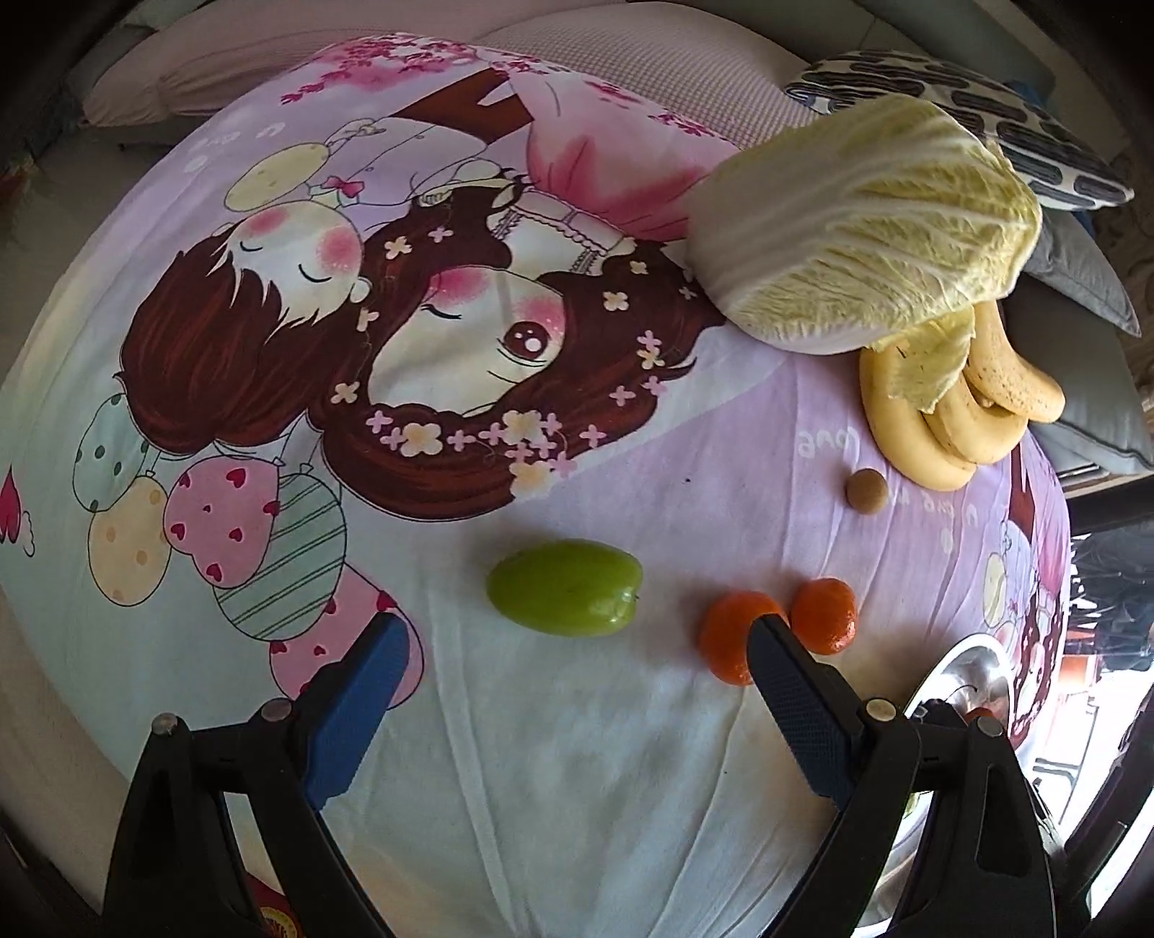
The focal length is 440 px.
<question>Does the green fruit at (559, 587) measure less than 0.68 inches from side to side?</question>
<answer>No.</answer>
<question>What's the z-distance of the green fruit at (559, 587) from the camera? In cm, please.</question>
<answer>The camera is 14.8 centimeters from the green fruit at (559, 587).</answer>
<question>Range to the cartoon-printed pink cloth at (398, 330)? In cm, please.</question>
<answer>Looks like 17.7 centimeters.</answer>
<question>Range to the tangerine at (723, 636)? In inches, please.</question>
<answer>6.4 inches, roughly.</answer>
